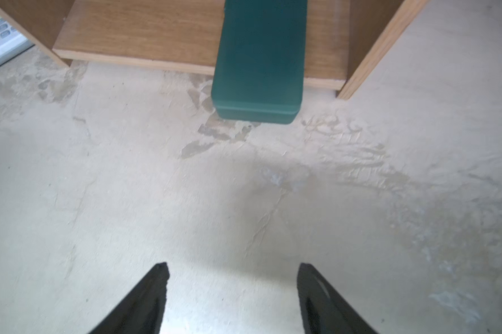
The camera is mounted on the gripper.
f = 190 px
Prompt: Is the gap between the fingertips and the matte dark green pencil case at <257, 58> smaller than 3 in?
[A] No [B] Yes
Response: A

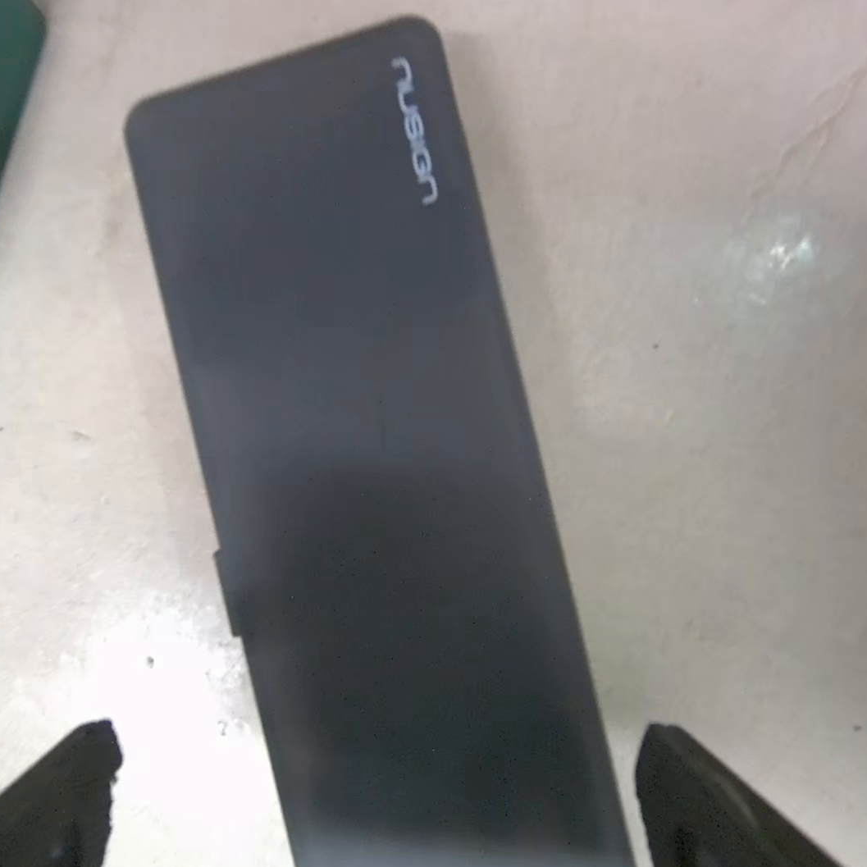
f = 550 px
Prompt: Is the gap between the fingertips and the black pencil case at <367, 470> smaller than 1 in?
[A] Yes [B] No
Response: B

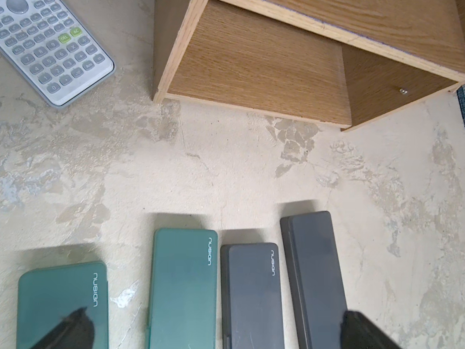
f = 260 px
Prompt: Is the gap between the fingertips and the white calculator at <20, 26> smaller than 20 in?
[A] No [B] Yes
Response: B

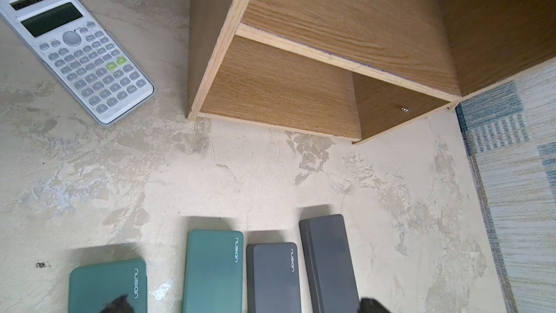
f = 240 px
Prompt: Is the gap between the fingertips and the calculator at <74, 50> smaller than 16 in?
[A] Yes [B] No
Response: A

